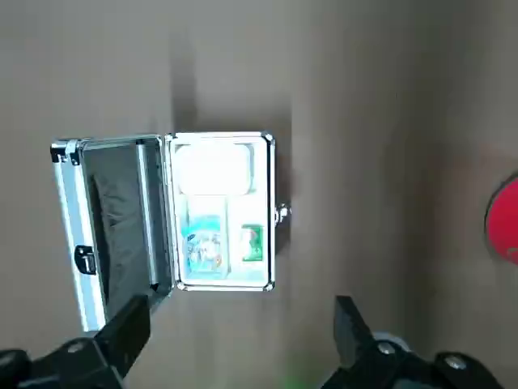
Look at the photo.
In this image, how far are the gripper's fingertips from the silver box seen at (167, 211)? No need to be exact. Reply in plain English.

The silver box is 367 mm away.

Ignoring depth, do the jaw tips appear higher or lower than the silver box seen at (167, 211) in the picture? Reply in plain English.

The jaw tips are lower in the picture.

